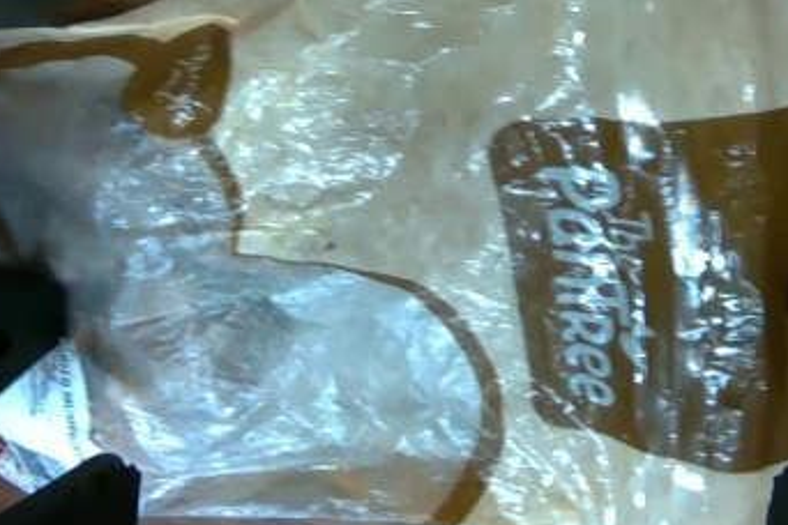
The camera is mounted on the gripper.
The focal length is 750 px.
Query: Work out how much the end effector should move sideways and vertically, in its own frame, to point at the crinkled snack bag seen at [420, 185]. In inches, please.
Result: Go 0.4 in left and 0.8 in up.
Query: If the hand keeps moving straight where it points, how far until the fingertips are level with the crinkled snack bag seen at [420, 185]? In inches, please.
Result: Around 2.2 in forward.
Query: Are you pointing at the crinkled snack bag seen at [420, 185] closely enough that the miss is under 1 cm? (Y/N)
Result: N
